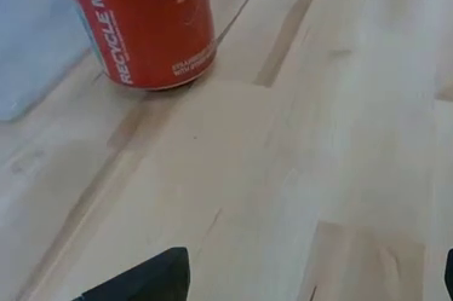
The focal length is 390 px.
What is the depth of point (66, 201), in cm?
17.0
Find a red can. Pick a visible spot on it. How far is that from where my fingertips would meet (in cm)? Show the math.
Where the fingertips would meet: pixel (320, 264), depth ≈ 11.0 cm
Red can: pixel (148, 21), depth ≈ 17.9 cm
Forward = object depth − fingertip depth = 17.9 − 11.0 = 6.9 cm
Right of the fingertips ≈ -7.2 cm
Down from the fingertips ≈ -9.9 cm
Distance = √(forward² + right² + down²) = √(6.9² + (-7.2)² + (-9.9)²) = 14.1 cm
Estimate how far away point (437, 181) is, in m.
0.18
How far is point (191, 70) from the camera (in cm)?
20.9
